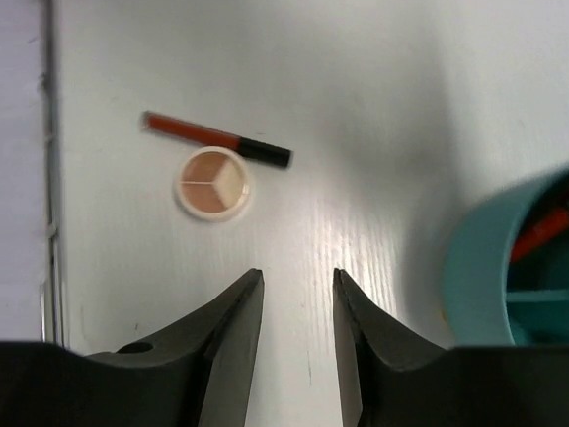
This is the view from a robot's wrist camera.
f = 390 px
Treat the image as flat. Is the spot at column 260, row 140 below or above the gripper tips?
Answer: Above
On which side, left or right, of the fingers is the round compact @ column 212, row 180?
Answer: Left
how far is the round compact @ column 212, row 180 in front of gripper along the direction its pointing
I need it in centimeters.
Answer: 11 cm
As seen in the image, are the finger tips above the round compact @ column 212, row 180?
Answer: No
